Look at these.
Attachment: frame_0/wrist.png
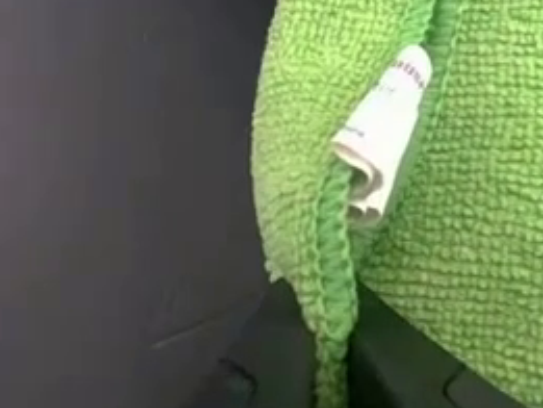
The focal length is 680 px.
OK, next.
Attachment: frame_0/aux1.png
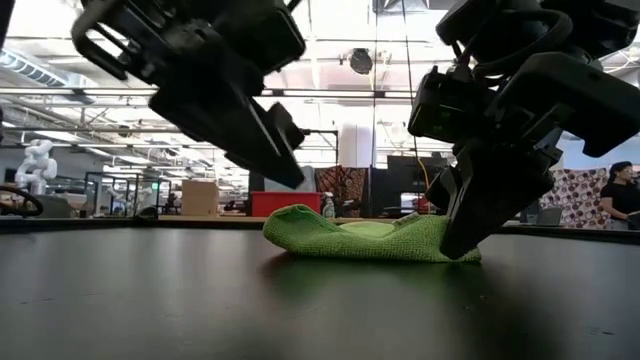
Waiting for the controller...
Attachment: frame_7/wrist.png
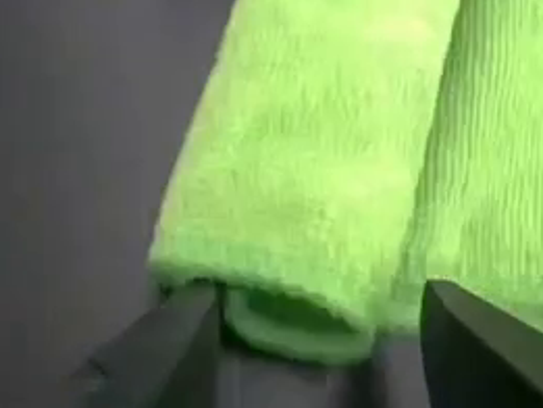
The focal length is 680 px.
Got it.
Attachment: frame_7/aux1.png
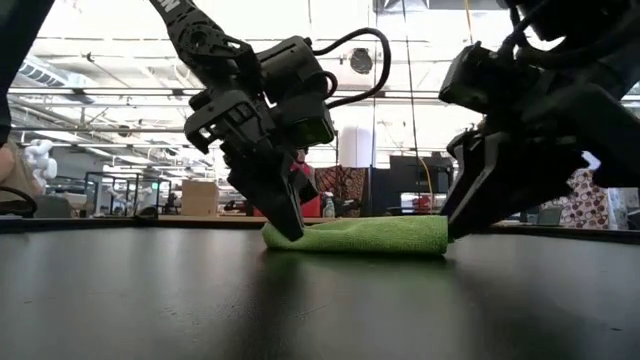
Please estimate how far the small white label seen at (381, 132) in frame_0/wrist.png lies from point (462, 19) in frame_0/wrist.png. Point (462, 19) in frame_0/wrist.png lies at a distance from the small white label seen at (381, 132) in frame_0/wrist.png of about 3.4 centimeters.
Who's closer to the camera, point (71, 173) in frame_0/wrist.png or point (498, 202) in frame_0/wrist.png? Between point (71, 173) in frame_0/wrist.png and point (498, 202) in frame_0/wrist.png, the one that comes first in depth is point (498, 202) in frame_0/wrist.png.
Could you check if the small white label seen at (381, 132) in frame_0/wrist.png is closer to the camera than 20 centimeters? Yes.
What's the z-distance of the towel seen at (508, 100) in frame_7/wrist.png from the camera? The estimated depth of the towel seen at (508, 100) in frame_7/wrist.png from the camera is 15.4 centimeters.
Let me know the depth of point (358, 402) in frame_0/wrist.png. From the lens, point (358, 402) in frame_0/wrist.png is about 8.1 centimeters away.
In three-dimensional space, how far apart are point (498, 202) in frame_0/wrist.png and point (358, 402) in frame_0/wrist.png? Measured point to point, point (498, 202) in frame_0/wrist.png and point (358, 402) in frame_0/wrist.png are 4.2 centimeters apart.
